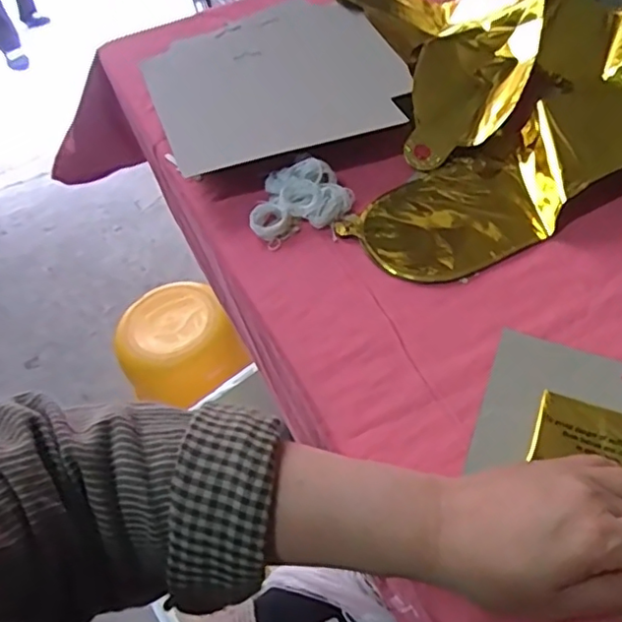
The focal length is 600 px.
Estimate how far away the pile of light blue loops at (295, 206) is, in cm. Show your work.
Endpoints: (254, 233), (350, 189)
Actual size ≈ 8.5 cm
Size in pixels = √((350 - 254)² + (233 - 189)²) = 106 px
Distance = focal length × actual size / size in pixels = 600 × 8.5 / 106 = 48.1 cm
